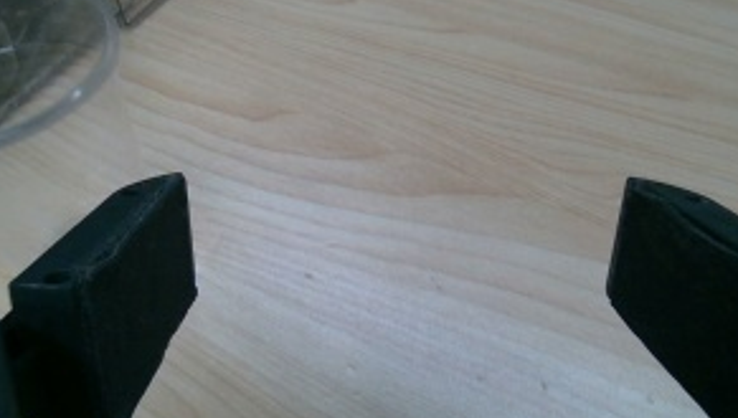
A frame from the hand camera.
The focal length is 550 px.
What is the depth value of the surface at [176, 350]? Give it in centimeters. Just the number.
18.5

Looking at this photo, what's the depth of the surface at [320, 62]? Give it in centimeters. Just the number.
27.6

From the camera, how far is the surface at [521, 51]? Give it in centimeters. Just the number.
28.5

